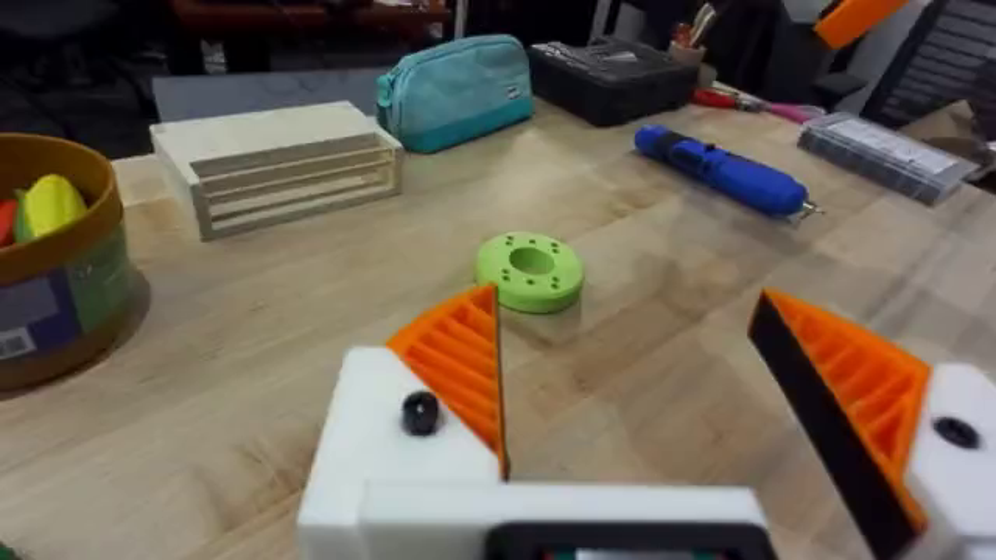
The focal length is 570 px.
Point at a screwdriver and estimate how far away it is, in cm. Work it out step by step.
Pixel: (763, 187)
Opposite edges: (638, 129), (815, 212)
Size in the image = √((815 − 638)² + (212 − 129)²) = 195 px
Physical size ≈ 22.5 cm
Depth = focal length × physical size ÷ size in the image = 570 × 22.5 ÷ 195 = 65.8 cm
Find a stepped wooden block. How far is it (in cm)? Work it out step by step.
Pixel: (265, 168)
Opposite edges: (170, 183), (400, 155)
Size in the image = √((400 − 170)² + (183 − 155)²) = 232 px
Physical size ≈ 19.1 cm
Depth = focal length × physical size ÷ size in the image = 570 × 19.1 ÷ 232 = 46.9 cm
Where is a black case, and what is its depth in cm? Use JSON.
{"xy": [613, 80], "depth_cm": 73.6}
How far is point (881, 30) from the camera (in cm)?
228.1
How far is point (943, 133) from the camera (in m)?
1.334
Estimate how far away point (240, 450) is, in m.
0.313
